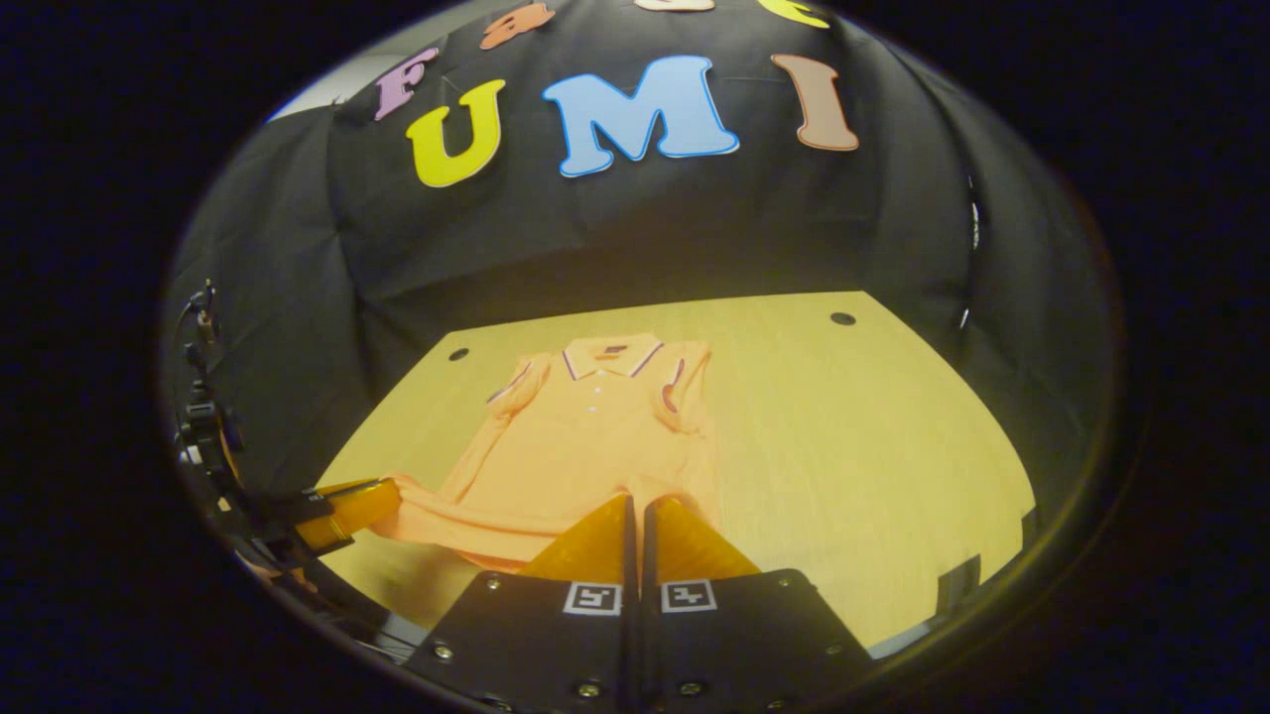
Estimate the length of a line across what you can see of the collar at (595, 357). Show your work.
True size ≈ 15.5 cm
Edge pixels: (564, 360), (653, 353)
Size in the image = √((653 − 564)² + (360 − 353)²) = 89 px
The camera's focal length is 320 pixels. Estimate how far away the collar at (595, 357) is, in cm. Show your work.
Depth = focal length × true size ÷ size in the image = 320 × 15.5 ÷ 89 = 55.7 cm
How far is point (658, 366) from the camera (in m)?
0.497
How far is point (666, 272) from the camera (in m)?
0.646
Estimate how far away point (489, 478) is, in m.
0.341
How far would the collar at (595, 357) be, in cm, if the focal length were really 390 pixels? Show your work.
Depth = focal length × true size ÷ size in the image = 390 × 15.5 ÷ 89 = 67.9 cm
